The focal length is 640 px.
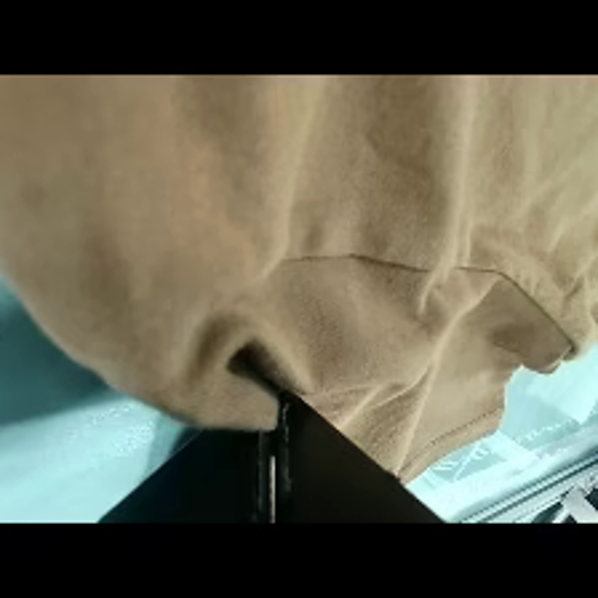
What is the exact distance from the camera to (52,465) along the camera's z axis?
0.139 meters

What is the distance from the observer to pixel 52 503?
0.146 meters

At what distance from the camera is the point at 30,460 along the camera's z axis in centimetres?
13.4

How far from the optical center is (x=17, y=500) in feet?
0.455
